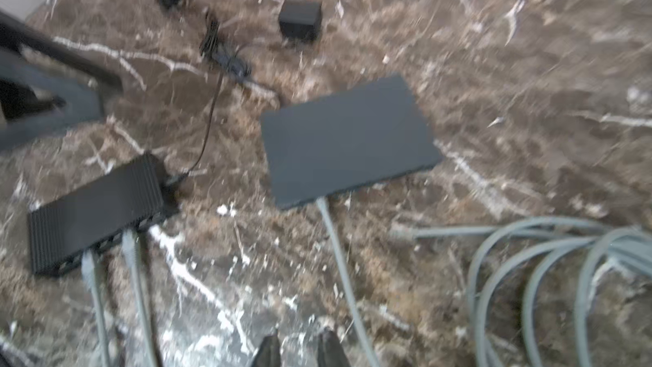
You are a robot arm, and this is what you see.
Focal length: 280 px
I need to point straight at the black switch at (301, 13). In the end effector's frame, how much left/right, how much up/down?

Move the gripper 7 mm to the right and 117 mm up.

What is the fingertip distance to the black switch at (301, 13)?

It measures 355 mm.

